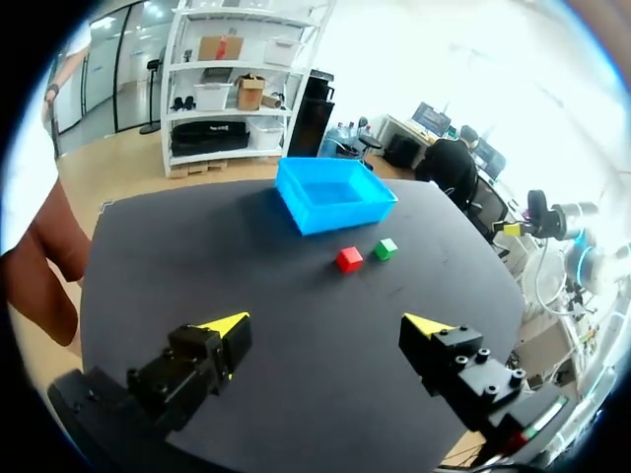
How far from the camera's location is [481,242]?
25.29 inches

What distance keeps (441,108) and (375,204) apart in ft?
11.499

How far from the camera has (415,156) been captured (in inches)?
109.76

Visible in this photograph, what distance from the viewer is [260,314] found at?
0.848 ft

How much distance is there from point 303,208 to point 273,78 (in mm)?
1952

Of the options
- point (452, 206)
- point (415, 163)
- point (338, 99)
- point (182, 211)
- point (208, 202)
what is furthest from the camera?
point (415, 163)

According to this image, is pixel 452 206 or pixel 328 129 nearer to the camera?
pixel 452 206

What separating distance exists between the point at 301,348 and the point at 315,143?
7.004 feet

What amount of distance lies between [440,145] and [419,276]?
5.589 ft

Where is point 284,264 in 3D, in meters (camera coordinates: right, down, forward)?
(-0.065, 0.037, 0.325)

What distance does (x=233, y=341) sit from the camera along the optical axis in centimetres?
8.3

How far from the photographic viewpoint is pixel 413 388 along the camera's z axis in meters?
0.237

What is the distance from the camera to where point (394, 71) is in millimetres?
1858

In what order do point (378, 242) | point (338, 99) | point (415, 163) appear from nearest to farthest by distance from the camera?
1. point (378, 242)
2. point (338, 99)
3. point (415, 163)

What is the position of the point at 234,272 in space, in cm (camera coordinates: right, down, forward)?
(-13.5, 4.7, 28.7)

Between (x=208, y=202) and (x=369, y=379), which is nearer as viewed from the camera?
(x=369, y=379)

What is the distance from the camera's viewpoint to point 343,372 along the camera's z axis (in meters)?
0.236

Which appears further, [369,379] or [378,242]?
[378,242]

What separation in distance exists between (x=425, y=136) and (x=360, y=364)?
8.933 feet

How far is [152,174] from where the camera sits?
50.35 inches

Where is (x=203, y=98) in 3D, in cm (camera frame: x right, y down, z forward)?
(-87.6, -103.4, 103.8)

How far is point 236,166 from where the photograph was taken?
1.661m

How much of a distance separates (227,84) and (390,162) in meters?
2.387
